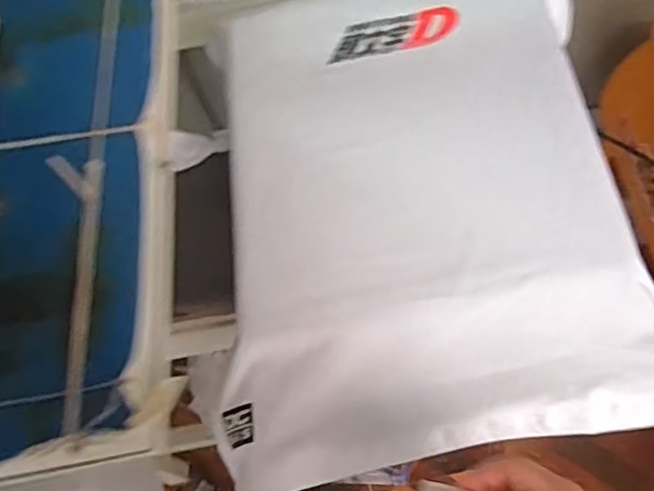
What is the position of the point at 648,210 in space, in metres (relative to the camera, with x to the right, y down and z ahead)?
(0.626, -0.071, 1.081)

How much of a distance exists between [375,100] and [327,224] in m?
0.17

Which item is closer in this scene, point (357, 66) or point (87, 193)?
point (87, 193)

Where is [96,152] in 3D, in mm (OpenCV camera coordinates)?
(-190, -75, 574)

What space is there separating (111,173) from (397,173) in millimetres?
268

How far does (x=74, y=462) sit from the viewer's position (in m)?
0.44

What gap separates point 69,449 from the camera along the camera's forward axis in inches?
17.08

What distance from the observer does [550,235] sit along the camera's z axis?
0.56 metres

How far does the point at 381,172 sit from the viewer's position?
2.125 ft

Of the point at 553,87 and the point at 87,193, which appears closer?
the point at 87,193

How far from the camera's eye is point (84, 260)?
51.4 cm

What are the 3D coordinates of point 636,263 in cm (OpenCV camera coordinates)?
(29.9, 1.5, 53.2)

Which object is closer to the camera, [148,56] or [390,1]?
[148,56]

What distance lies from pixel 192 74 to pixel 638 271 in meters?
0.87

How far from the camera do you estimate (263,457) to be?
1.797ft

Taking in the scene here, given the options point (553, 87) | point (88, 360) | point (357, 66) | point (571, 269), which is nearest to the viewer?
point (88, 360)

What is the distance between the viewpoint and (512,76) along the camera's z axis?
2.208ft

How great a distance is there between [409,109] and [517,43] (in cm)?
15.3

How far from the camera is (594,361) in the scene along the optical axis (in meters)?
0.50

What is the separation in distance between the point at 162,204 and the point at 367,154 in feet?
0.71

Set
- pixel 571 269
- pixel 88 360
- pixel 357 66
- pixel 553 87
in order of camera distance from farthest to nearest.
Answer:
pixel 357 66
pixel 553 87
pixel 571 269
pixel 88 360

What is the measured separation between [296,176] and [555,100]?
29.1 centimetres

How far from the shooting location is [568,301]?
525 mm
